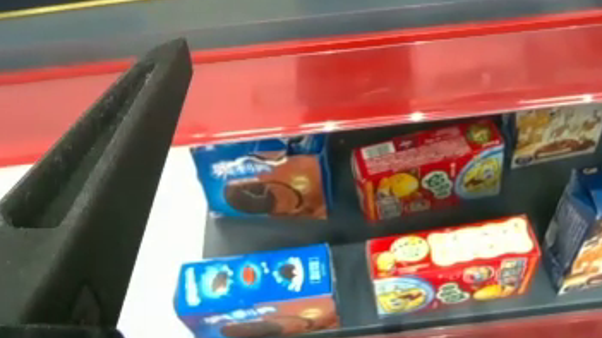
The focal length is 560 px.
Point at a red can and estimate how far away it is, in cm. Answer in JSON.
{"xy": [438, 268], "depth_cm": 52.4}
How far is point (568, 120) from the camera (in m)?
0.633
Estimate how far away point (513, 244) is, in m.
0.531
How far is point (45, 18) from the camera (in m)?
0.266
